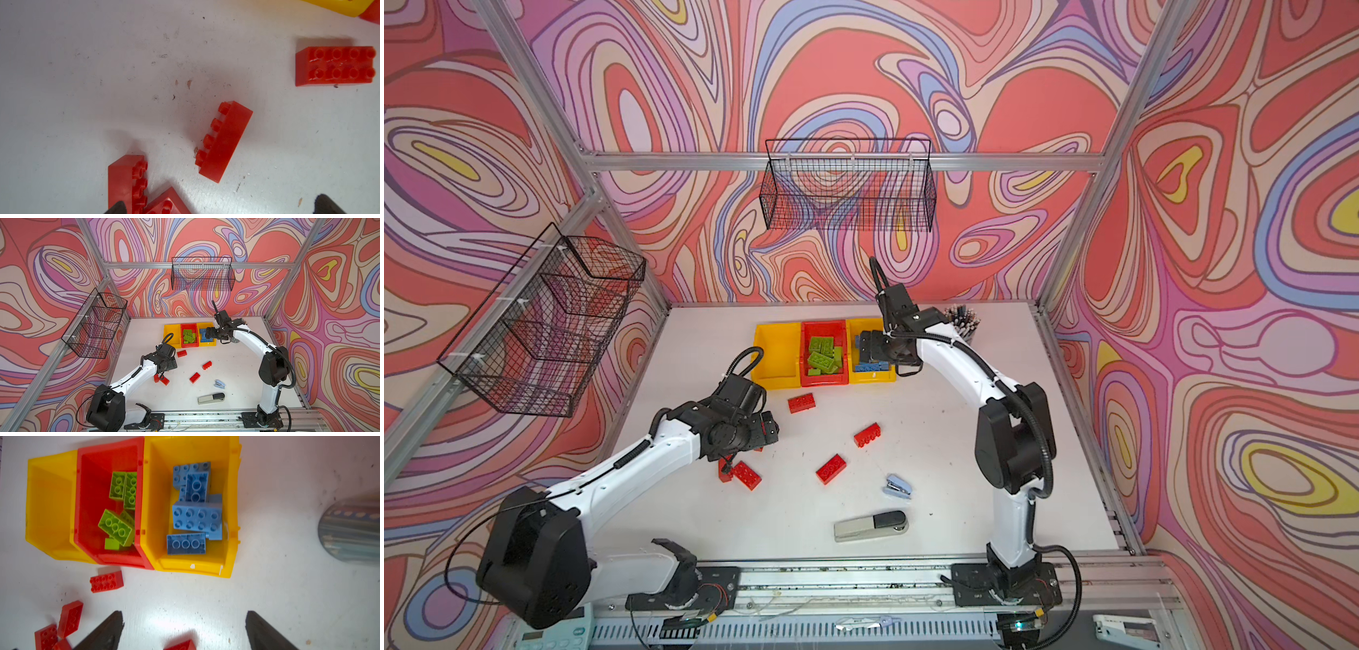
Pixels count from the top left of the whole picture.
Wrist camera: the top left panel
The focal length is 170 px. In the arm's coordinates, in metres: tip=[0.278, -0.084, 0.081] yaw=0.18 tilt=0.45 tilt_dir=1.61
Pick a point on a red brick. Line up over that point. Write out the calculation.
Red brick: at (224, 141)
Spot straight below the gripper: (199, 169)
Offset right in the image ~ 0.020 m
Offset up in the image ~ 0.032 m
Image right, in the arm's axes = (cos(yaw), sin(yaw)) = (cos(0.18), sin(0.18)) = (0.984, 0.179)
Image up, in the arm's axes = (-sin(yaw), cos(yaw)) = (-0.179, 0.984)
Move = offset right * image right + offset up * image up = 0.020 * (0.984, 0.179) + 0.032 * (-0.179, 0.984) = (0.014, 0.035) m
Target = tip + move = (0.278, -0.084) + (0.014, 0.035) = (0.292, -0.049) m
Distance to move = sqrt(0.014**2 + 0.035**2) = 0.038 m
Lined up to begin with (within 0.02 m)? 0.038 >= 0.02, so no
